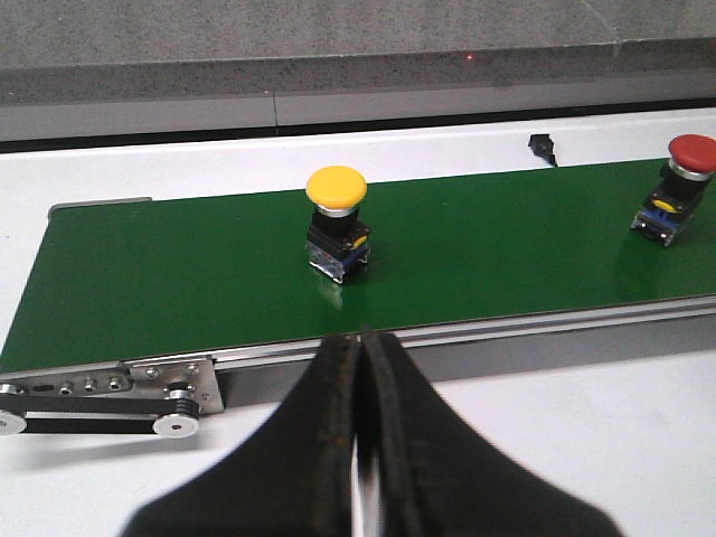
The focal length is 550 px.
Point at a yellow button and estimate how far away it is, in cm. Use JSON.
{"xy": [337, 187], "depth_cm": 33.6}
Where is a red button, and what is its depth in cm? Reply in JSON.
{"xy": [691, 150], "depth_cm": 36.6}
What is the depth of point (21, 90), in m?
0.544
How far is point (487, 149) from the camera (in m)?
0.609
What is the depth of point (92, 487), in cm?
35.0
